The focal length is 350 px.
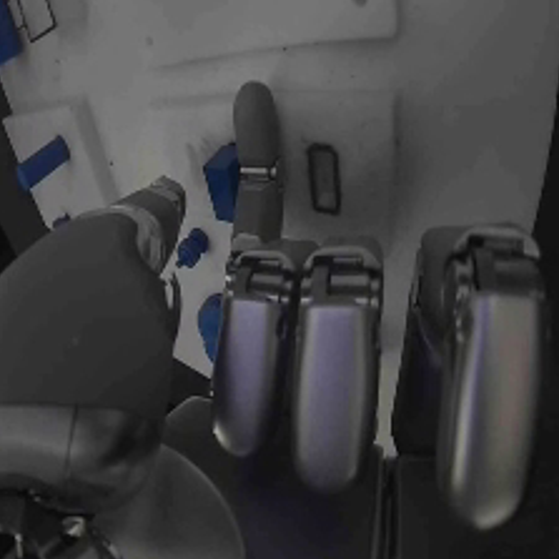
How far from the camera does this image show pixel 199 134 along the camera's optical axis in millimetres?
143

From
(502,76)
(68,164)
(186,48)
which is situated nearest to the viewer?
(502,76)

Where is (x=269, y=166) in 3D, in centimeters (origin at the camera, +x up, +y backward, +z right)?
(3.2, -11.9, -0.3)

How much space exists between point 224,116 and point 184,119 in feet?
0.075

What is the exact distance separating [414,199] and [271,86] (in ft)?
0.208

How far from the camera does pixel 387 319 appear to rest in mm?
162

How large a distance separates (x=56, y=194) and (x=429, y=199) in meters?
0.281

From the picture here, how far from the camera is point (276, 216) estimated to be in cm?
12.0

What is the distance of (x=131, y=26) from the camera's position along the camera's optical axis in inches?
5.29

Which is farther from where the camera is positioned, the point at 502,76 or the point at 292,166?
the point at 292,166

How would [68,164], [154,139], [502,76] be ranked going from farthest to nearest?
1. [68,164]
2. [154,139]
3. [502,76]

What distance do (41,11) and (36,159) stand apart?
83 millimetres

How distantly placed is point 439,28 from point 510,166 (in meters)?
0.042

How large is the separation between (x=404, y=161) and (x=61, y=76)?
0.214 metres

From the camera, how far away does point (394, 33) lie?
0.301 feet

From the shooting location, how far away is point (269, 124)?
4.58 inches

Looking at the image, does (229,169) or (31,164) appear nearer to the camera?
(229,169)

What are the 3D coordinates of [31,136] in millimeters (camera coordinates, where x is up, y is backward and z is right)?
(90, -221, -202)

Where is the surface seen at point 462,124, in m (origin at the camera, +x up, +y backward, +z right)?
(0.037, -0.099, 0.060)

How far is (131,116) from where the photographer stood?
0.170 meters

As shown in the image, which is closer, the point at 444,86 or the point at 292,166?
the point at 444,86

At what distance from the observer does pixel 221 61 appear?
126 millimetres

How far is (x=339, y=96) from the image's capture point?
107 millimetres
